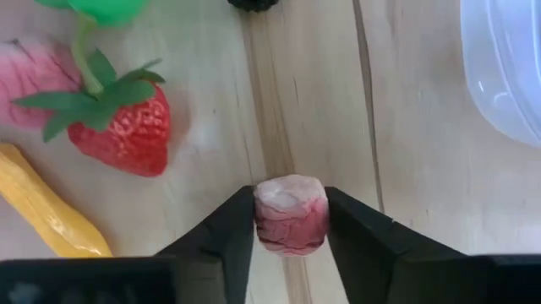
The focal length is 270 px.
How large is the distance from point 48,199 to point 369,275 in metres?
0.114

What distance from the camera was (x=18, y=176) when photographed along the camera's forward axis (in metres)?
0.100

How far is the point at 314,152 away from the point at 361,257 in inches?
1.91

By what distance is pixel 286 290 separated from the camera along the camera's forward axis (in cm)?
11.9

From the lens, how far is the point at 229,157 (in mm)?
112

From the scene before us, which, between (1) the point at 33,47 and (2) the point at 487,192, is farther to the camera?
(2) the point at 487,192

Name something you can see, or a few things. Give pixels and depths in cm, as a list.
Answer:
- strawberry (127, 127): 8.1 cm

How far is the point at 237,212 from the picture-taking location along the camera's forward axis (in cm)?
8.0

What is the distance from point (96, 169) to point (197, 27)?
0.227 feet

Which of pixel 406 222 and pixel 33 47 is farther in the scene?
pixel 406 222

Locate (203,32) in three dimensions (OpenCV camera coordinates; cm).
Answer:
(-2.5, -4.7, 10.6)

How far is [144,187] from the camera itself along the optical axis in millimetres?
112

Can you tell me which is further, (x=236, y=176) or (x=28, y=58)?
(x=236, y=176)

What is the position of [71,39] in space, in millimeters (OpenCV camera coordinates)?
(-76, -44, 104)

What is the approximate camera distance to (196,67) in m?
0.107

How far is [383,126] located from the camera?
0.369 feet

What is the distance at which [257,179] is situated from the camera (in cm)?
11.3

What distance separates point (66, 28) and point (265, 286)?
5.15 inches
